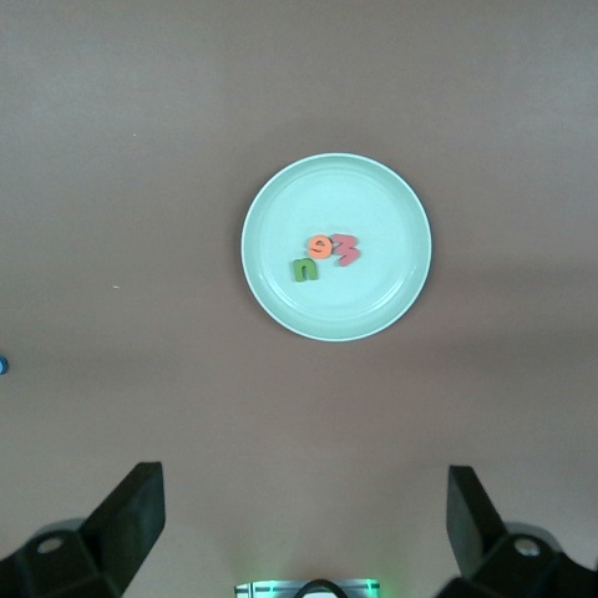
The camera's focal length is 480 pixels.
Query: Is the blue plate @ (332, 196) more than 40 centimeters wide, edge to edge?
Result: No
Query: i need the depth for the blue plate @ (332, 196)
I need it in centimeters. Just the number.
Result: 50.7
